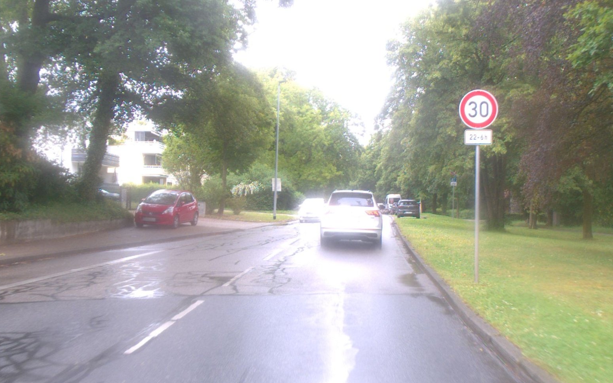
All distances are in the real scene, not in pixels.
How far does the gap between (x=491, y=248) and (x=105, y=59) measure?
11799mm

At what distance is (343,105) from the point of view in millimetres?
72187

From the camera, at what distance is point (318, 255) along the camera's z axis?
15792 millimetres

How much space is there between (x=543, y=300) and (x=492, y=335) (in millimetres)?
1712

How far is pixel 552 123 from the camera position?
57.3 ft

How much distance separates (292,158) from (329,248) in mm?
52127

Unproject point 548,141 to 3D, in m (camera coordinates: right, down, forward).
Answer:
(6.53, -1.30, 17.03)

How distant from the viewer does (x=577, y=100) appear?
16787mm

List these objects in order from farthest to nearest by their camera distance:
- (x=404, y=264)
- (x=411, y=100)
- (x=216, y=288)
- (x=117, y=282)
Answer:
(x=411, y=100)
(x=404, y=264)
(x=117, y=282)
(x=216, y=288)

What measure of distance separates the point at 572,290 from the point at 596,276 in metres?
2.33

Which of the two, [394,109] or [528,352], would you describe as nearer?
[528,352]

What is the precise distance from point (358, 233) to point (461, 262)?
5.12 m

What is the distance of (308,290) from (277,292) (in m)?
0.57

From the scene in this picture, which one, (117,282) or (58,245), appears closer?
(117,282)

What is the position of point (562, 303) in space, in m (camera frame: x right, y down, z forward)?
(3.15, 1.32, 7.79)

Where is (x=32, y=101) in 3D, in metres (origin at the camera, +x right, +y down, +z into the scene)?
(-8.09, -2.54, 18.90)

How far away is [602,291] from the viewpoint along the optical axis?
8.86m

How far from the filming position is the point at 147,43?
20207 millimetres

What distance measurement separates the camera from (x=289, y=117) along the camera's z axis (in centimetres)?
7356

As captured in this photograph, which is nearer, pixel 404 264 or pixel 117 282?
pixel 117 282

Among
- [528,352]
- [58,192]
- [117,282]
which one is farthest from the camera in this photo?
[58,192]

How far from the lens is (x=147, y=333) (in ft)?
22.4

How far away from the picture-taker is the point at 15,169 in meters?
18.3
